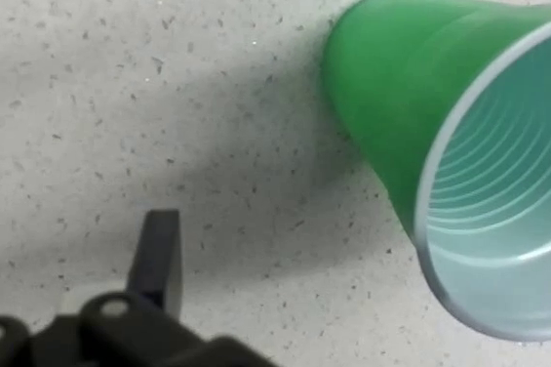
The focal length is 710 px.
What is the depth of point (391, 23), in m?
0.23
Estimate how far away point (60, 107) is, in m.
0.26
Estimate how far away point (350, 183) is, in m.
0.30
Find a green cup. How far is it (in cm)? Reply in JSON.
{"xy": [520, 109], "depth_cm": 24.8}
